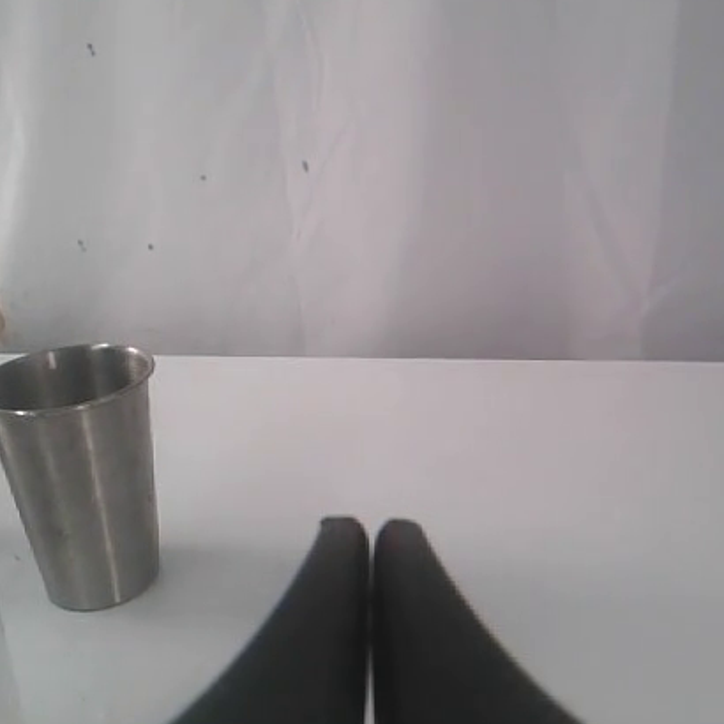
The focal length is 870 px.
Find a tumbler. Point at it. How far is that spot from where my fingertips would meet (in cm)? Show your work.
Where the fingertips would meet: at (370, 621), depth ≈ 12.0 cm
Tumbler: at (75, 474), depth ≈ 38.4 cm
Ahead = object depth - fingertip depth = 38.4 - 12.0 = 26.4 cm
Right of the fingertips ≈ -12.6 cm
Down from the fingertips ≈ 0.9 cm
Straight-line distance = sqrt(ahead^2 + right^2 + down^2) = sqrt(26.4^2 + (-12.6)^2 + 0.9^2) = 29.3 cm
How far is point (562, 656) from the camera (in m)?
0.38
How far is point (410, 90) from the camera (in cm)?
73.8
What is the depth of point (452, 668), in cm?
8.0
